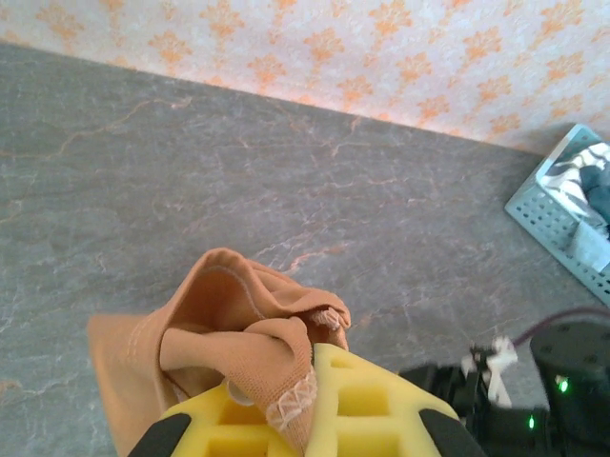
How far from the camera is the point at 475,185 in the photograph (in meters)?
0.62

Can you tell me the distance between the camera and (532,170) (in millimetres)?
682

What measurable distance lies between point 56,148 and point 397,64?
1.570 ft

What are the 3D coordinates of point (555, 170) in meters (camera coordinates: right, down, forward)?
(0.418, -0.096, 0.609)

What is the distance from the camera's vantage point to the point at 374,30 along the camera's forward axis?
50.6 cm

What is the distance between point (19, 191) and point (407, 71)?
54.1 cm

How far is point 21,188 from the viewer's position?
0.43 m

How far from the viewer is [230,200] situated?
49.4 cm

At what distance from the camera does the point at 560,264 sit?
0.60m

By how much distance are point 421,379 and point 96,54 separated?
59.1 centimetres

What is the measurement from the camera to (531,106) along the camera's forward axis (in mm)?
623

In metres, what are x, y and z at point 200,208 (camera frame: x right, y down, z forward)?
(-0.127, -0.027, 0.478)

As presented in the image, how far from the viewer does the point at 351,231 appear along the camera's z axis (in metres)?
0.52

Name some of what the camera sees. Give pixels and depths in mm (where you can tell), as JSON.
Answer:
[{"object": "basket", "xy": [555, 224], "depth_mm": 561}, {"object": "orange-tan shirt", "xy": [239, 315]}]

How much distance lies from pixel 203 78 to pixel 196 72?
12 mm

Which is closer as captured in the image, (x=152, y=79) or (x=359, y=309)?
(x=359, y=309)

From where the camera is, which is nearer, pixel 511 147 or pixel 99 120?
pixel 99 120

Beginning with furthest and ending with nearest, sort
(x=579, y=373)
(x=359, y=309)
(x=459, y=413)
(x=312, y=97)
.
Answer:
(x=312, y=97) → (x=359, y=309) → (x=459, y=413) → (x=579, y=373)
